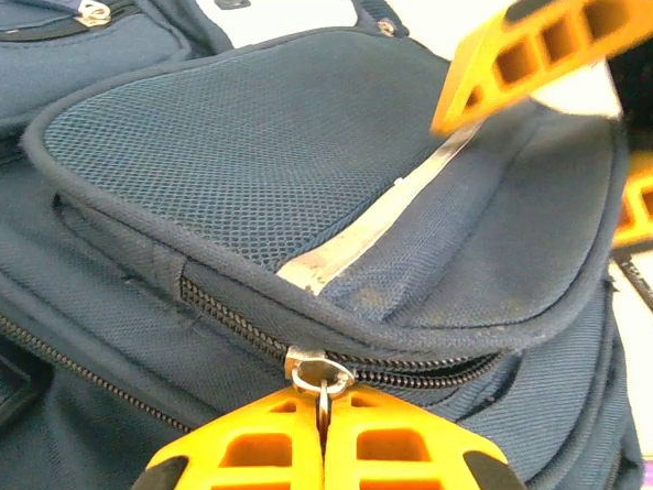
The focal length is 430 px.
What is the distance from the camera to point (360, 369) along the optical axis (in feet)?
0.29

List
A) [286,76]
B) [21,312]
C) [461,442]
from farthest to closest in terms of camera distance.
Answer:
[286,76]
[21,312]
[461,442]

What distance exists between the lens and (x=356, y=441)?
6.9cm

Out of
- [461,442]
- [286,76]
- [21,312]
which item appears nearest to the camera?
[461,442]

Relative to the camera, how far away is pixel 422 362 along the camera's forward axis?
0.09m

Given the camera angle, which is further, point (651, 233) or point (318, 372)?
point (651, 233)

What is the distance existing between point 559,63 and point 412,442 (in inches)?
4.42

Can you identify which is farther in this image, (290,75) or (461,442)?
(290,75)

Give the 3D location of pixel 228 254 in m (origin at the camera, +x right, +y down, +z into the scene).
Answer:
(-0.019, 0.002, 0.085)

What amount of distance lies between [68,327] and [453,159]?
0.12 m

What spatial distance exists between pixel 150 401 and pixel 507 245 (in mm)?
98

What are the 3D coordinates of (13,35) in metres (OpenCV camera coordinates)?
(-0.118, -0.079, 0.159)

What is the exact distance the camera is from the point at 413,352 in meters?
0.08

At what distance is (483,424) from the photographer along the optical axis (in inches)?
4.56

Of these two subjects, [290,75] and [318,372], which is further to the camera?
[290,75]

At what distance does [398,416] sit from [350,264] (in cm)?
3.2

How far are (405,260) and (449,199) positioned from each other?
3.3cm

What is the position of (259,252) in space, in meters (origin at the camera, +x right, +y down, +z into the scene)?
(-0.014, 0.002, 0.093)

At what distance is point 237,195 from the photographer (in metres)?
0.11

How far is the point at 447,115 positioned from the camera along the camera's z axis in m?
0.14

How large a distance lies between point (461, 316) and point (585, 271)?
37mm

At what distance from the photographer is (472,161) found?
0.461 feet

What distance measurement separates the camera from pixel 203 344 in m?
0.10
